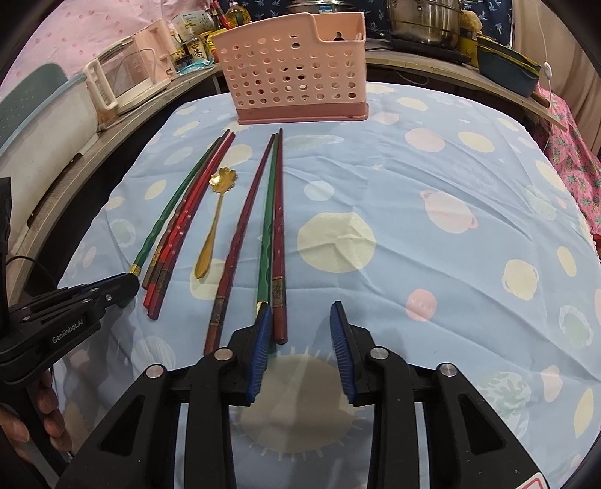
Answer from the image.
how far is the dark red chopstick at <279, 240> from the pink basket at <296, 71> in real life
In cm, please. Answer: around 20.7 cm
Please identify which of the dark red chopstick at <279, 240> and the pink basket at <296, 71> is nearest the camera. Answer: the dark red chopstick
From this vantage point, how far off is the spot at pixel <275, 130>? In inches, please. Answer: around 10.2 in
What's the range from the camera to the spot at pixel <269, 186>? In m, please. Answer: around 0.195 m
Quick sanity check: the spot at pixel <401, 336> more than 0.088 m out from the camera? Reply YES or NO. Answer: YES
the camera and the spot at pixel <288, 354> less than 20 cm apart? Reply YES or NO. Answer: YES
